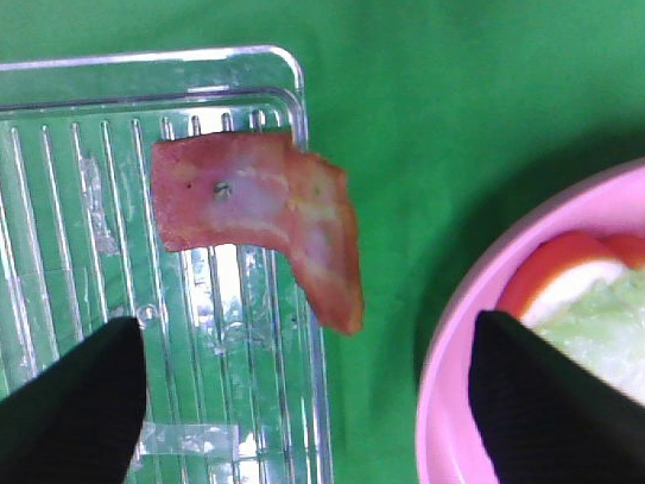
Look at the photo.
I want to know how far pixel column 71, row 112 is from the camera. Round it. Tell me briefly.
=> From the lens, pixel column 71, row 112 is about 21 centimeters away.
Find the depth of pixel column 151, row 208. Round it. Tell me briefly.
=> The distance from the camera to pixel column 151, row 208 is 22 centimeters.
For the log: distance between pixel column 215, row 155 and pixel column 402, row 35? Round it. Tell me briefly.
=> Straight-line distance, pixel column 215, row 155 to pixel column 402, row 35: 8 centimeters.
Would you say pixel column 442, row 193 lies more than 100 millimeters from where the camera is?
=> Yes.
